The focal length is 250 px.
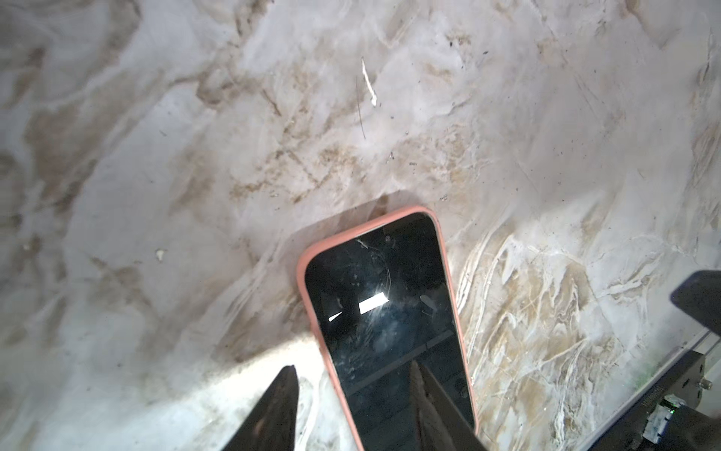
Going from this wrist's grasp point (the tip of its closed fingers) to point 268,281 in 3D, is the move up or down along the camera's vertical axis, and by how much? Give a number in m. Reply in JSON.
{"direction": "up", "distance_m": 0.033}

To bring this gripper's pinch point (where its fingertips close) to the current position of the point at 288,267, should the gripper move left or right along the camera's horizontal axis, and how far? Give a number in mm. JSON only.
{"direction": "left", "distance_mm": 30}

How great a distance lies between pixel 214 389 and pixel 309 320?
0.048 m

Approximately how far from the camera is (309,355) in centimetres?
12.5

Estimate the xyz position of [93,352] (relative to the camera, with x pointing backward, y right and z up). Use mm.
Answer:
(-94, -97, -39)

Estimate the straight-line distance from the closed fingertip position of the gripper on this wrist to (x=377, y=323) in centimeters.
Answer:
3.5

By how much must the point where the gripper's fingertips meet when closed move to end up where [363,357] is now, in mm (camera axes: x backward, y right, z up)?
(-30, 5, -4)

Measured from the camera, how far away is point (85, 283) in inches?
3.55

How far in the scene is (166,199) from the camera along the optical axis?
0.314 ft

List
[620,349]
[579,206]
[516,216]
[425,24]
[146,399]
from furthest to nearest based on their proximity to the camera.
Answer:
[620,349], [579,206], [516,216], [425,24], [146,399]

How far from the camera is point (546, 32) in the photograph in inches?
6.03

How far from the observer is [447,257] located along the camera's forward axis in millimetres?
148

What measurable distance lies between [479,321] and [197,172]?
0.172 metres

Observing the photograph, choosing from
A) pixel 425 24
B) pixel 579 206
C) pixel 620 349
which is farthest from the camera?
pixel 620 349

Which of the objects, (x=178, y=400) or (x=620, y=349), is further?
(x=620, y=349)

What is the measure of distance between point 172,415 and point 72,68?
124mm

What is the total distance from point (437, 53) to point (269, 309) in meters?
0.143

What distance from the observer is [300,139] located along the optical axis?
11.0cm

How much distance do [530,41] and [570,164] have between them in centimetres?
8.1

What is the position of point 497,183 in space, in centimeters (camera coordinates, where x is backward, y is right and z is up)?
(-15.4, 8.6, 3.0)

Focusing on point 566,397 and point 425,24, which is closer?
point 425,24

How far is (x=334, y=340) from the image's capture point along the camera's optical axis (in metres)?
0.117

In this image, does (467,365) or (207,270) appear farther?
(467,365)

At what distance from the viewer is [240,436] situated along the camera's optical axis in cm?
6.3

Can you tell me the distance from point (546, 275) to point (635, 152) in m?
0.126

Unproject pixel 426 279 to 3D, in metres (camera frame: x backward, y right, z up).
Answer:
(-0.132, 0.037, -0.020)

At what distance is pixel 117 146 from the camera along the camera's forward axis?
0.089 m
